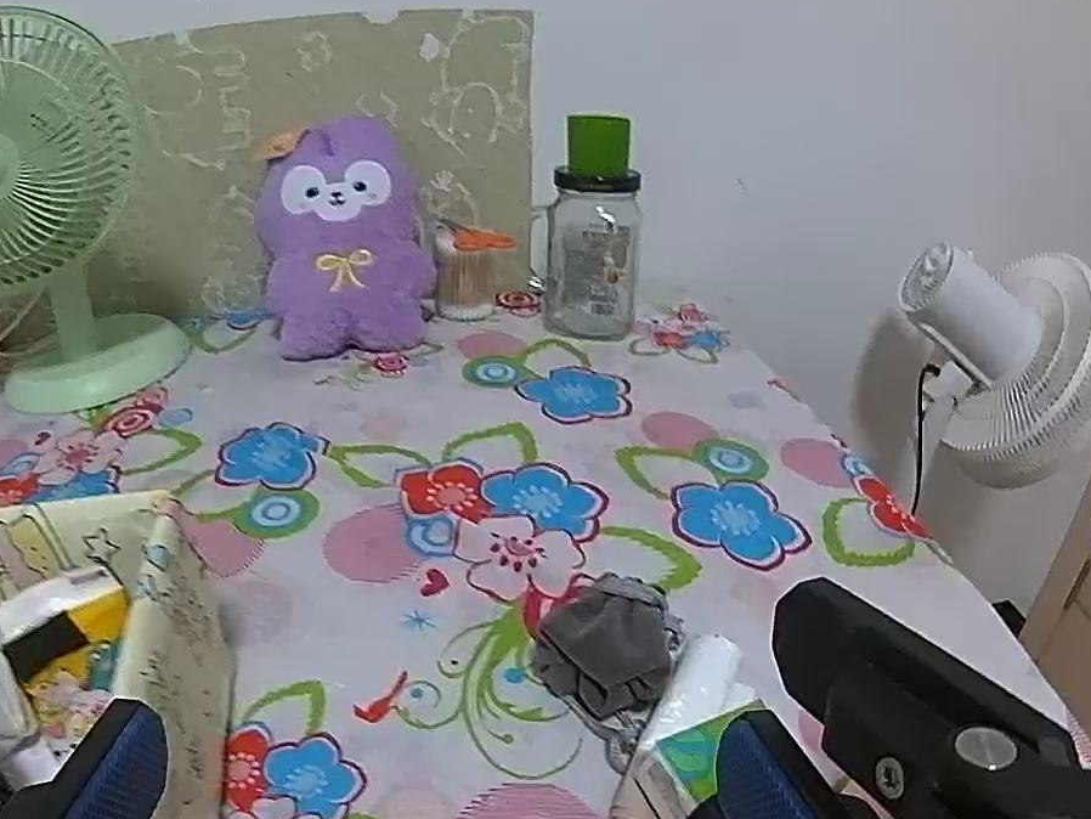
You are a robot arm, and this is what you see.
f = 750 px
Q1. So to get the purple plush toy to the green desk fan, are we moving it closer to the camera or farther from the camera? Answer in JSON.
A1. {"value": "closer"}

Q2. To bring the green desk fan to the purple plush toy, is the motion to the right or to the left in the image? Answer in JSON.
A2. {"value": "right"}

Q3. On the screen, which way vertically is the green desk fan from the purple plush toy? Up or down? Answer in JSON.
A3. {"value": "up"}

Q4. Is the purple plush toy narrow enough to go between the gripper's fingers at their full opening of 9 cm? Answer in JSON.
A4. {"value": false}

